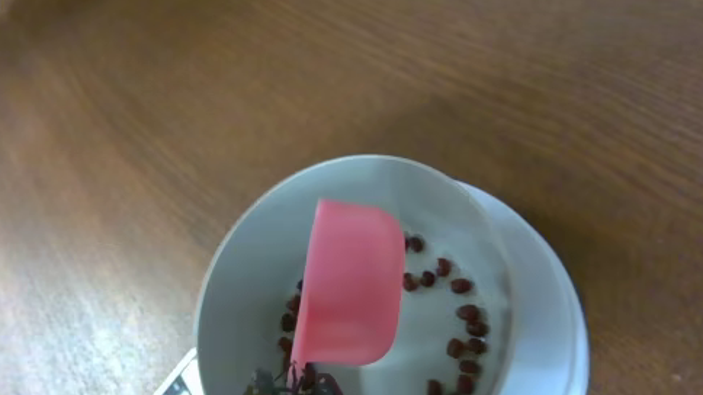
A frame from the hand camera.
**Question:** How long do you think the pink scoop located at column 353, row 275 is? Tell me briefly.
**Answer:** close to 3.7 cm

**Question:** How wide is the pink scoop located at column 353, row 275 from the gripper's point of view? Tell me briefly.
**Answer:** 2.2 cm or so.

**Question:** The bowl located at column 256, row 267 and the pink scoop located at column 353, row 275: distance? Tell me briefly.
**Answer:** Roughly 10.9 cm in a straight line.

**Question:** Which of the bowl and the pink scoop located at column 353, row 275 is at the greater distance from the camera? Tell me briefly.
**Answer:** The bowl is the farther one.

